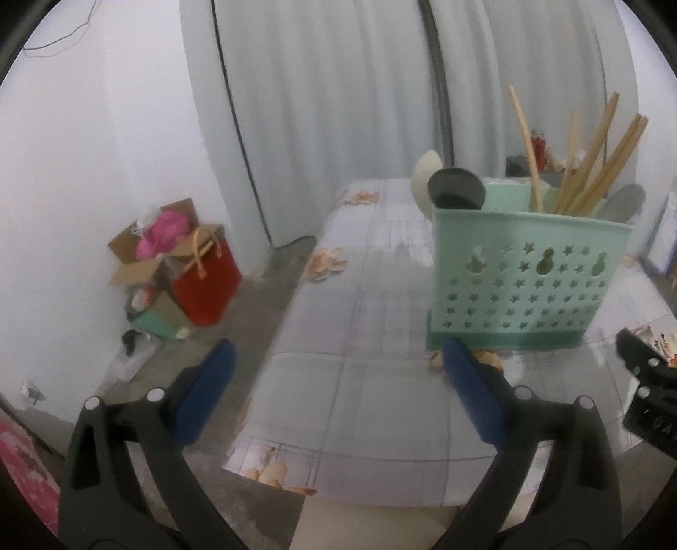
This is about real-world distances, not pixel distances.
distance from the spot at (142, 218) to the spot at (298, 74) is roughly 38.9 in
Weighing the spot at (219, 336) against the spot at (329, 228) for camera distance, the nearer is the spot at (329, 228).
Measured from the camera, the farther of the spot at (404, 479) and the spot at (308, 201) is the spot at (308, 201).
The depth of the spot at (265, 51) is 33.4 in.
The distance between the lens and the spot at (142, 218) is 37.6 in.
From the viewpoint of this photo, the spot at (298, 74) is 36.1 in away.
